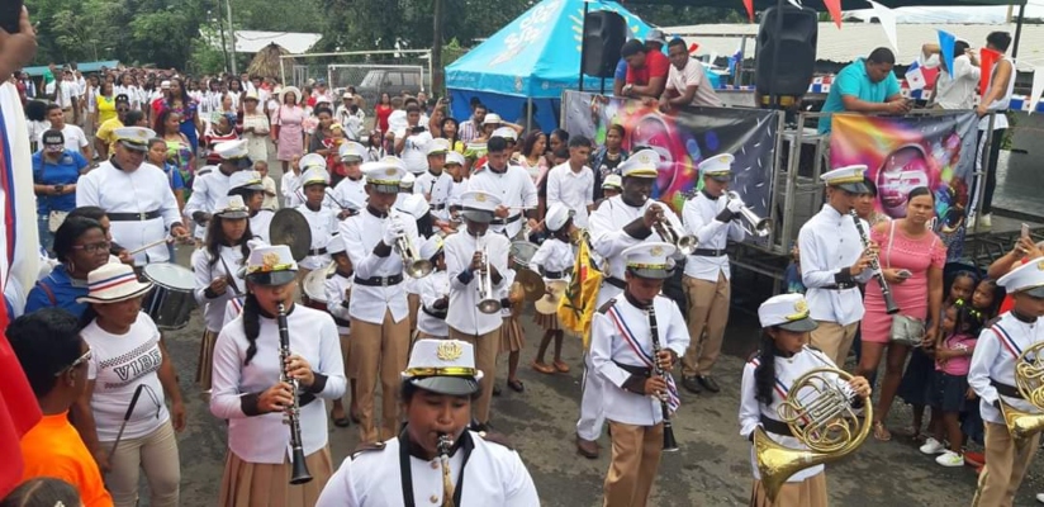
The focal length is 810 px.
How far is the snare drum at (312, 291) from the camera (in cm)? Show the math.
Edges: (322, 267), (320, 309)
True span ≈ 35.7 cm
Span in pixels = sqrt((322 - 320)^2 + (309 - 267)^2) = 42 px
Depth = focal length * true span / span in pixels = 810 * 35.7 / 42 = 688.5 cm
